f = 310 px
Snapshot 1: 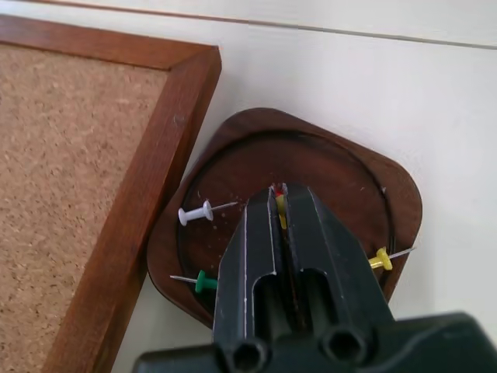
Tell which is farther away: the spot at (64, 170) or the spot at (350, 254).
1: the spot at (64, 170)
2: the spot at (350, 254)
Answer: 1
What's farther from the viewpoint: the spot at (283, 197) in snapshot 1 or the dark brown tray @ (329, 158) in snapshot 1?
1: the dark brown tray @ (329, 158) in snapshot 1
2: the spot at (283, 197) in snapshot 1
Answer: 1
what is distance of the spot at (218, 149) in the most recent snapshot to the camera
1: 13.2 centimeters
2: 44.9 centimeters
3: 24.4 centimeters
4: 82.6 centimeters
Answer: 1
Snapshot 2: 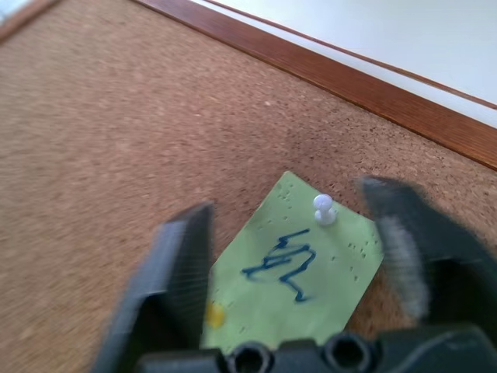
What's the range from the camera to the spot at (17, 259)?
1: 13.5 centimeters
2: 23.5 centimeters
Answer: 1
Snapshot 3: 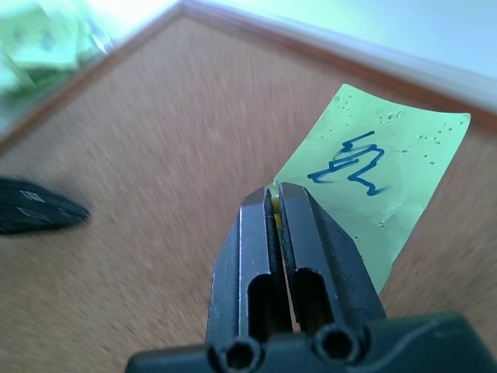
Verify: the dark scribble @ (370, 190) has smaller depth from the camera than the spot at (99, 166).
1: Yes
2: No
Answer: 1
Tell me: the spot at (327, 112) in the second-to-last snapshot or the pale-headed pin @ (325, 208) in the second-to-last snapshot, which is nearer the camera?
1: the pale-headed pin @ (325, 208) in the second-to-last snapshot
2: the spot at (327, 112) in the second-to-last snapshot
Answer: 1
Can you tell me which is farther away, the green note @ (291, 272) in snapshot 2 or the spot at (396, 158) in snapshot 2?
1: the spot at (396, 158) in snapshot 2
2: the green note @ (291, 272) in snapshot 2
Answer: 1
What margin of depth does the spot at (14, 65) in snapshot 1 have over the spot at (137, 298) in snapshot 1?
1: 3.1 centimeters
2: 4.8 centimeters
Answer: 1
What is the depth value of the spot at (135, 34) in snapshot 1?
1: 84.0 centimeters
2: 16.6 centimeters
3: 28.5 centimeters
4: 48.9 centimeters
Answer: 2
